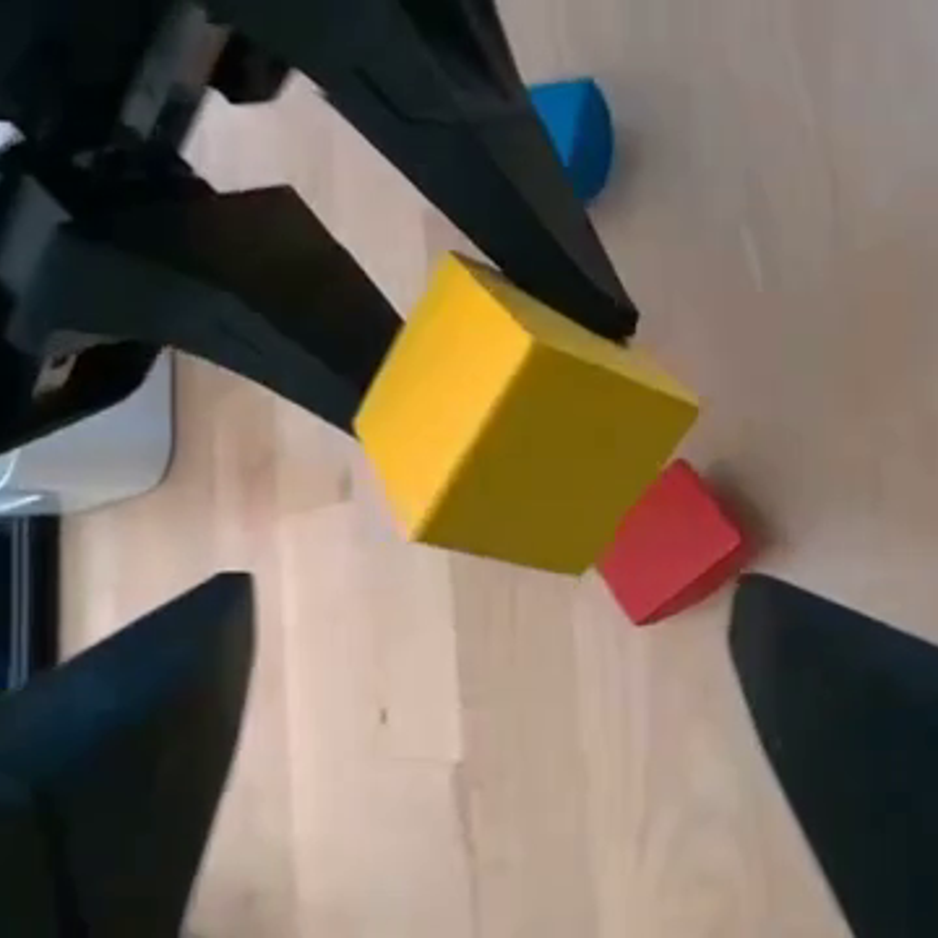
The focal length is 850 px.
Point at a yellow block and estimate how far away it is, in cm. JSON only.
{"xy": [525, 420], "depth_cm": 9.9}
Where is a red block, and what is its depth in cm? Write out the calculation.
Position in the image: (676, 556)
Endpoints: (612, 591), (721, 506)
Size in the image = √((721 - 612)² + (591 - 506)²) = 138 px
True size ≈ 3.7 cm
Distance = focal length × true size / size in the image = 850 × 3.7 / 138 = 22.8 cm
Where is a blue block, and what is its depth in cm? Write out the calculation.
Position in the image: (571, 105)
Endpoints: (559, 82), (607, 178)
Size in the image = √((607 - 559)² + (178 - 82)²) = 107 px
True size ≈ 3.2 cm
Distance = focal length × true size / size in the image = 850 × 3.2 / 107 = 25.4 cm
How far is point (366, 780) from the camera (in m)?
0.317
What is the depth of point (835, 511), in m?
0.215
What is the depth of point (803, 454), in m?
0.221
